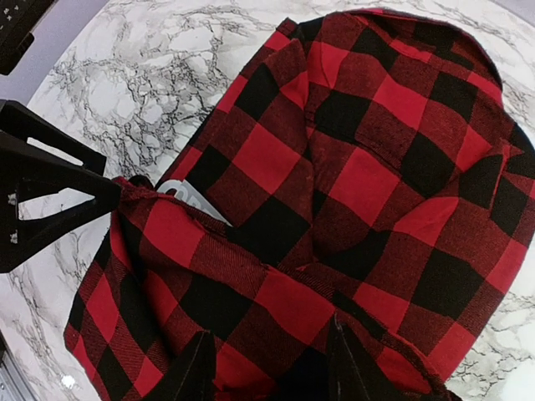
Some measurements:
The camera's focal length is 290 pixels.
* **three-part gripper move to the cloth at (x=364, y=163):** Right: 7 centimeters, up: 3 centimeters, forward: 12 centimeters.
